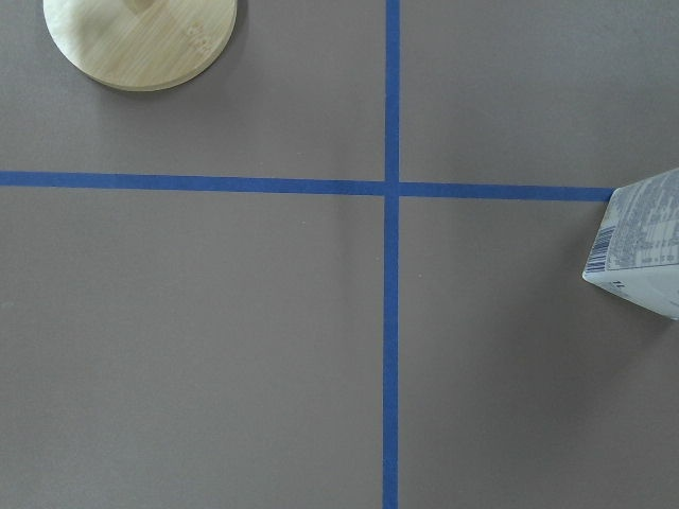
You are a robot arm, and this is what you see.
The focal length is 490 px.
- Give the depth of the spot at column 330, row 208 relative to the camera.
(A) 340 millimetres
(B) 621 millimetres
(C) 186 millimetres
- (A)
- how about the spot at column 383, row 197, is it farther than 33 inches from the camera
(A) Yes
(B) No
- (B)
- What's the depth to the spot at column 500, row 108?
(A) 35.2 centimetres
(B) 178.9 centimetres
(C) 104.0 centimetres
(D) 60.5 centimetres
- (A)
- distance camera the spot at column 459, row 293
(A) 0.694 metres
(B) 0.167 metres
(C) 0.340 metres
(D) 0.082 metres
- (C)
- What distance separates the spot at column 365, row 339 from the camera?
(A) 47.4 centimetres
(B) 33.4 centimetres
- (B)
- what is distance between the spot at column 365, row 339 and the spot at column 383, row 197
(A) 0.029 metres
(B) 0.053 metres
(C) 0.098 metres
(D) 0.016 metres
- (C)
